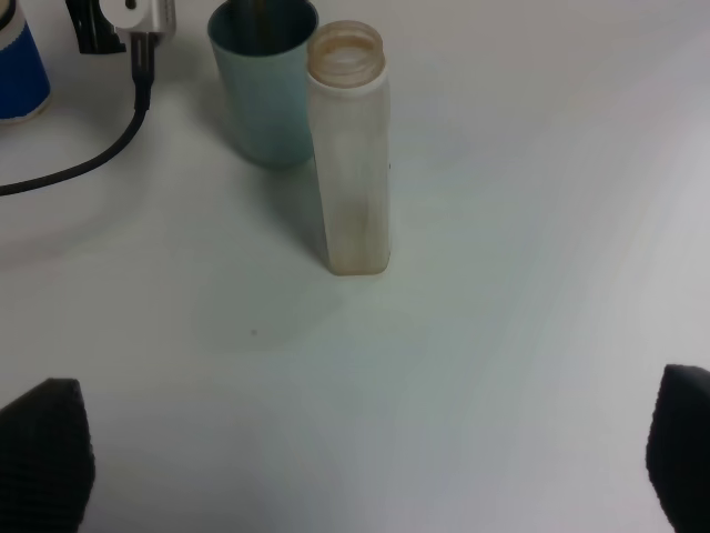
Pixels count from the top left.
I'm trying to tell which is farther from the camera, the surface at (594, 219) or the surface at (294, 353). the surface at (594, 219)
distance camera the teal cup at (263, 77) 40.7 cm
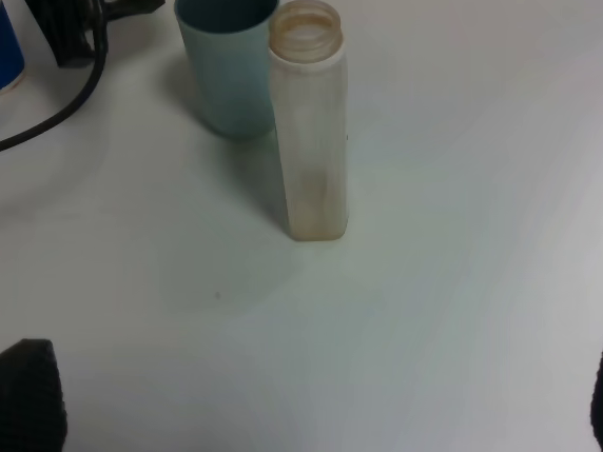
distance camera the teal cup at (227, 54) 41.0 cm
